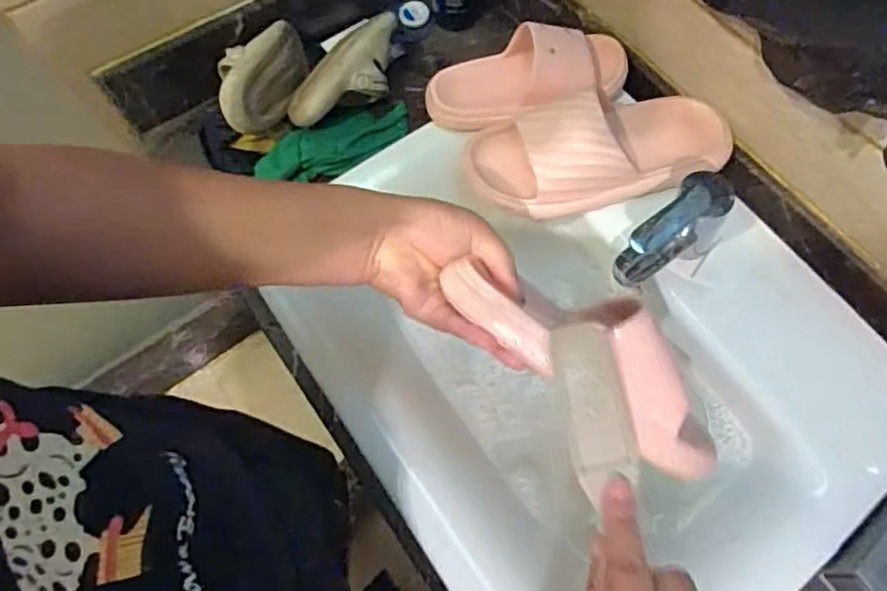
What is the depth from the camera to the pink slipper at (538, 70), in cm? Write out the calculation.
Edges: (424, 99), (625, 50)
Physical size across the view ≈ 21.4 cm
Apparent size = √((625 − 424)² + (99 − 50)²) = 207 px
Focal length ≈ 640 px
Depth = focal length × physical size ÷ apparent size = 640 × 21.4 ÷ 207 = 66.2 cm
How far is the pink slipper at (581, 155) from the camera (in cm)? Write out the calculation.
Edges: (472, 187), (716, 113)
Physical size across the view ≈ 25.2 cm
Apparent size = √((716 − 472)² + (187 − 113)²) = 255 px
Depth = focal length × physical size ÷ apparent size = 640 × 25.2 ÷ 255 = 63.2 cm
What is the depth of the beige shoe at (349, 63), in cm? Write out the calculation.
Edges: (396, 18), (291, 124)
Physical size across the view ≈ 17.7 cm
Apparent size = √((396 − 291)² + (124 − 18)²) = 149 px
Depth = focal length × physical size ÷ apparent size = 640 × 17.7 ÷ 149 = 76.0 cm
